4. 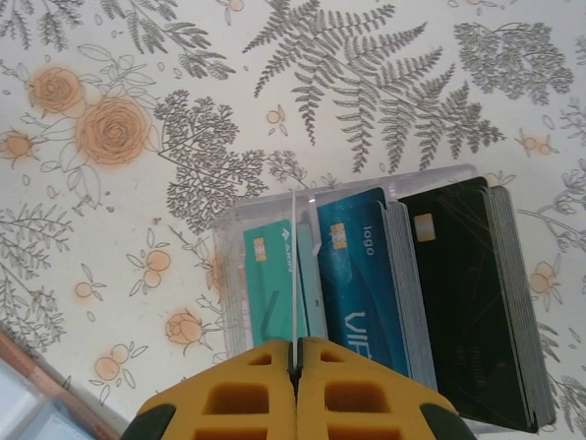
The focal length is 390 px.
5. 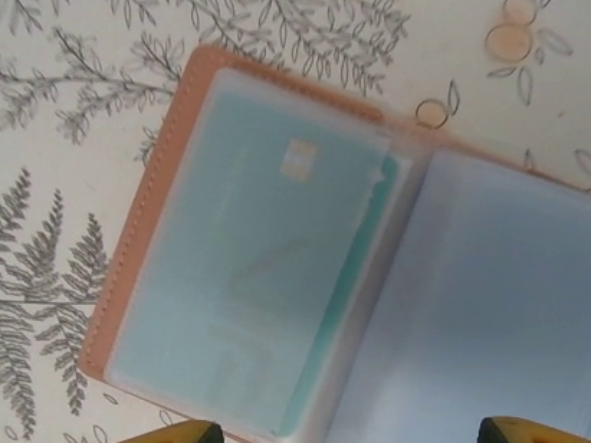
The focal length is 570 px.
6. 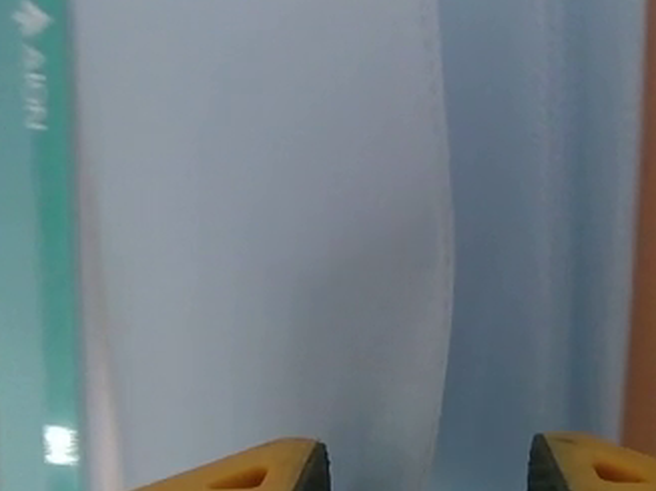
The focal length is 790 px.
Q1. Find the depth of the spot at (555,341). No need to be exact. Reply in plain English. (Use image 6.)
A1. Relative to the camera, the spot at (555,341) sits at a depth of 11 centimetres.

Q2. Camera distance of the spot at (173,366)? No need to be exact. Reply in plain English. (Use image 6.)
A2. The camera sees the spot at (173,366) at a depth of 12 centimetres.

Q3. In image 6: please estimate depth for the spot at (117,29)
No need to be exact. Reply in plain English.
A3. The photo places the spot at (117,29) at a depth of 11 centimetres.

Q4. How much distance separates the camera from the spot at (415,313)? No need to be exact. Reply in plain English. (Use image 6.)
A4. The distance between the lens and the spot at (415,313) is 11 centimetres.

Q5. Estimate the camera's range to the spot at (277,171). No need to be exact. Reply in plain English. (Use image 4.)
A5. The depth at the spot at (277,171) is 22 centimetres.

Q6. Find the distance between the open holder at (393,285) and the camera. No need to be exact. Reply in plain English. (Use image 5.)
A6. The range from the camera to the open holder at (393,285) is 16 centimetres.

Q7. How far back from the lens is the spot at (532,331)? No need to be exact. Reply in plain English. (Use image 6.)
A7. Looking through the camera, the spot at (532,331) is about 11 centimetres away.

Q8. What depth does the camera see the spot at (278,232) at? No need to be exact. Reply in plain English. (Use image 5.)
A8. The spot at (278,232) is at a depth of 16 centimetres.

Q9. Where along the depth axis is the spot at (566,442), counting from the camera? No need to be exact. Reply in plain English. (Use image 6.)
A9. The z-distance from the camera to the spot at (566,442) is 9 centimetres.

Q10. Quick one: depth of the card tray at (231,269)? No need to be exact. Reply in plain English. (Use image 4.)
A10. The photo places the card tray at (231,269) at a depth of 21 centimetres.

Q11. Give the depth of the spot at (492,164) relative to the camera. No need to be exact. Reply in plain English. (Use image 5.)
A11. The spot at (492,164) is at a depth of 15 centimetres.

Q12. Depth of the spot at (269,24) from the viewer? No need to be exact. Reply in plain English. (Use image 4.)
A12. The range from the camera to the spot at (269,24) is 23 centimetres.

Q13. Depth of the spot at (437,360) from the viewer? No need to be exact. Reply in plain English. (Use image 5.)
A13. Measured from the camera, the spot at (437,360) is 16 centimetres away.

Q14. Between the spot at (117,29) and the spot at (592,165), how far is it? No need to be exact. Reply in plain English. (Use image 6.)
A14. Measured point to point, the spot at (592,165) and the spot at (117,29) are 7 centimetres apart.

